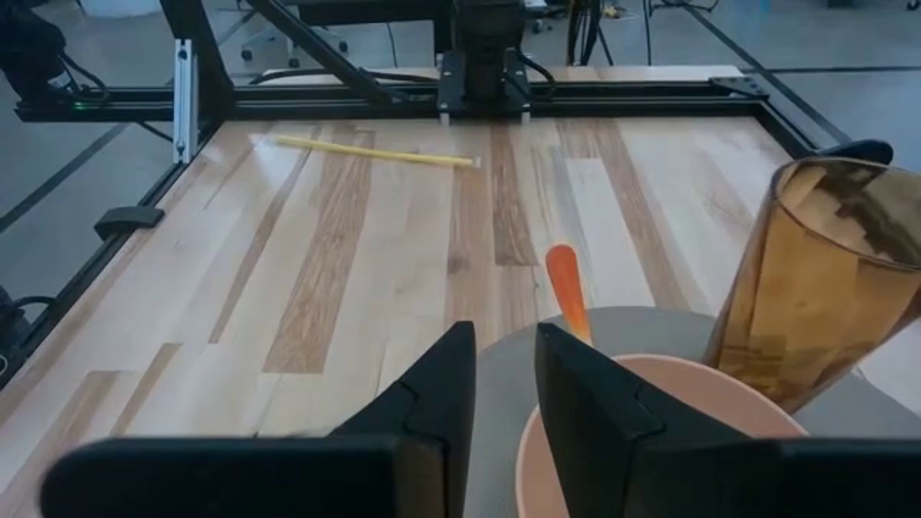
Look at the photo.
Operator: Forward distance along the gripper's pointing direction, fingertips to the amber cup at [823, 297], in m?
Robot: The remaining forward travel before the fingers are even with the amber cup at [823, 297] is 0.102m.
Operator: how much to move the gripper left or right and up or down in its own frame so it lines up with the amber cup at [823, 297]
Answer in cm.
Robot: The in-plane displacement from the gripper axis to the amber cup at [823, 297] amounts to 15.9cm right and 3.5cm down.
